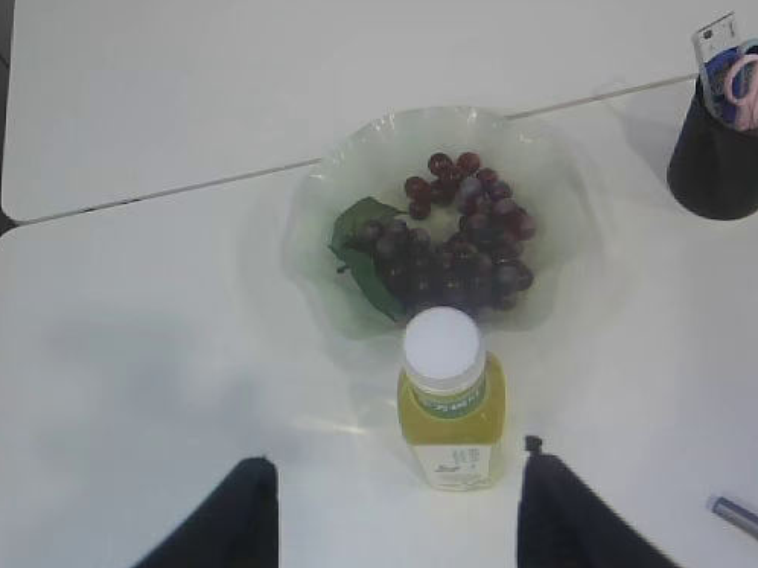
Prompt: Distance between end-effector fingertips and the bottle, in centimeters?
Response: Around 23.6cm

